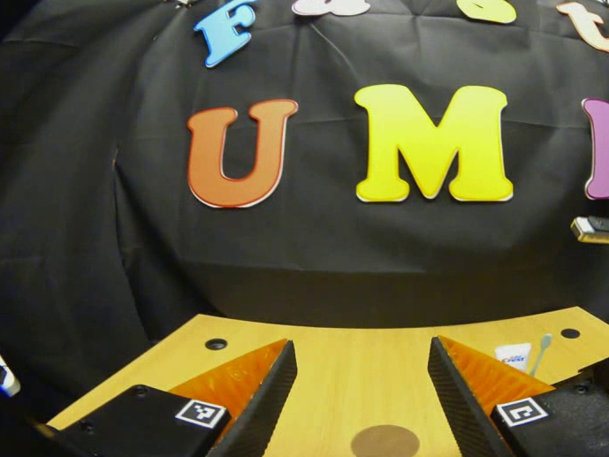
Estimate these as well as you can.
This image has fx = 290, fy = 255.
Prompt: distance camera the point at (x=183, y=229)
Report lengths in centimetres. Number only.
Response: 66.4

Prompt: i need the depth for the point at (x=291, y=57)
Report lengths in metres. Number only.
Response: 0.587

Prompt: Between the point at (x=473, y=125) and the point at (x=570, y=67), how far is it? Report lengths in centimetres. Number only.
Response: 40.9

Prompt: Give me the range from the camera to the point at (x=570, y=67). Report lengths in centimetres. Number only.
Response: 34.6

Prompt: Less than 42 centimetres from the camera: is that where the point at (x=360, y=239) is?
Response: Nope

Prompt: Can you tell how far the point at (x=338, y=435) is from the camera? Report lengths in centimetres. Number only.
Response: 26.8

